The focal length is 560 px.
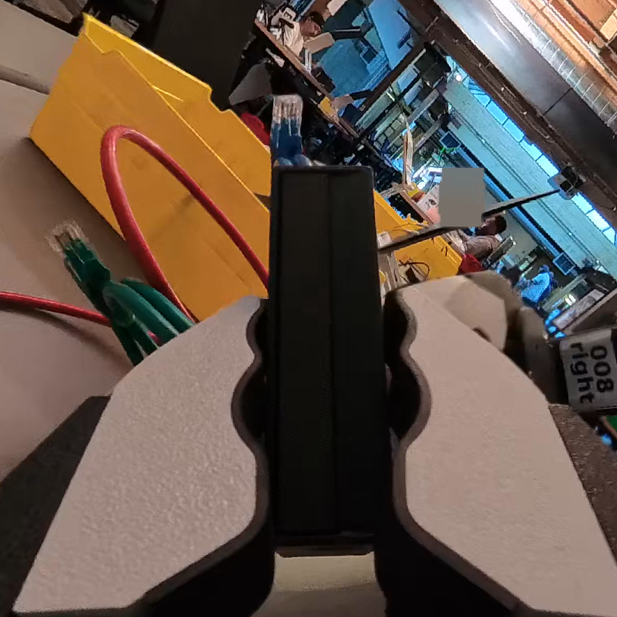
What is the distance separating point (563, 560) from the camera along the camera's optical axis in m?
0.07

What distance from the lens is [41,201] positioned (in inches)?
15.72

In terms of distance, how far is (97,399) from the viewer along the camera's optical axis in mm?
94

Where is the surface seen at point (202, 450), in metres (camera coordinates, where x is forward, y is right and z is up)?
(0.083, -0.015, -0.022)

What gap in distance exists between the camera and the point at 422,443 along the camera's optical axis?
8.3 cm

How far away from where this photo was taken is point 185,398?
3.69 inches

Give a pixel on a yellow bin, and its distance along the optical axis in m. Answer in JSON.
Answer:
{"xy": [98, 97], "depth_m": 0.426}

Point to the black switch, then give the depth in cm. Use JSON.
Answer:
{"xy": [323, 348], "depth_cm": 11.5}

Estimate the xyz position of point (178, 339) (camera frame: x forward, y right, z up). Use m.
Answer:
(0.108, -0.024, -0.007)

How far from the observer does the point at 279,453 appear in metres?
0.11

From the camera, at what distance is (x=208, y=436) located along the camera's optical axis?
8.6 centimetres

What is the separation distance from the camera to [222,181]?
404mm
